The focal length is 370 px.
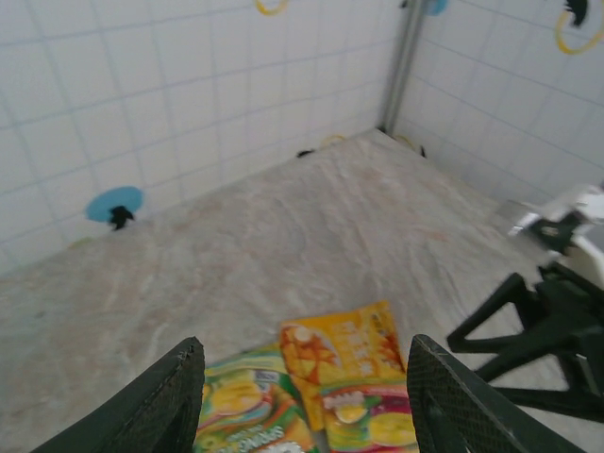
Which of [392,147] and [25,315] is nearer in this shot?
[25,315]

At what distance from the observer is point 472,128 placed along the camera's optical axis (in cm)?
75.6

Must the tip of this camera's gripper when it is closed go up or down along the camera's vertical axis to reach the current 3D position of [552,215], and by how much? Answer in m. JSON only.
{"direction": "up", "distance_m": 0.041}

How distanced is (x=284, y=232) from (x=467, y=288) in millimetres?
292

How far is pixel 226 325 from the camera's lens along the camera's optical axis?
0.476 meters

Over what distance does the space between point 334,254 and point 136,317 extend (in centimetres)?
29.3

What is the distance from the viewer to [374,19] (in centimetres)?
70.0

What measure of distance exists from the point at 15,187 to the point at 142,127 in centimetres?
17.8

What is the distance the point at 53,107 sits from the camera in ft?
1.470

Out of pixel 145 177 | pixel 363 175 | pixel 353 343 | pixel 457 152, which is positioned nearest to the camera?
pixel 353 343

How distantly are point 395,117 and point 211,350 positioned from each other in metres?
0.694

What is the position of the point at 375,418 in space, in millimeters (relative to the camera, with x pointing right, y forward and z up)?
(76, 376, -195)

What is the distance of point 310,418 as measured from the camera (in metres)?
0.388

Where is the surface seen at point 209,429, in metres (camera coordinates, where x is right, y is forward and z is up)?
(-0.089, 0.360, -0.198)

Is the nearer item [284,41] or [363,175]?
[284,41]

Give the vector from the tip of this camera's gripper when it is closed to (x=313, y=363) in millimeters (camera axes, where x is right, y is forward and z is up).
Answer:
(13, 329, -123)

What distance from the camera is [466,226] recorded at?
648mm

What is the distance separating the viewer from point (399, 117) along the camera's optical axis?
887 mm

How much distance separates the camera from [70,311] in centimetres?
47.2

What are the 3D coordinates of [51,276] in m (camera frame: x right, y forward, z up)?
(-0.347, 0.509, -0.067)

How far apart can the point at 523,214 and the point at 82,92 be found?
500mm

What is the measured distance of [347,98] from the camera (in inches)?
30.90

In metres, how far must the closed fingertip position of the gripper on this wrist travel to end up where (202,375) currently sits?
0.027

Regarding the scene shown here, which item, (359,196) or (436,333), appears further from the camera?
(359,196)

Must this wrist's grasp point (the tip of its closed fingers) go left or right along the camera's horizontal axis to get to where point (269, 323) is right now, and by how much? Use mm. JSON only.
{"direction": "left", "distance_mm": 42}

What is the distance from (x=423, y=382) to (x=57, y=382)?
46.4 centimetres

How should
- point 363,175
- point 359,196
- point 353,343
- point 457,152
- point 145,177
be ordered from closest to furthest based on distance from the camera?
1. point 353,343
2. point 145,177
3. point 359,196
4. point 363,175
5. point 457,152
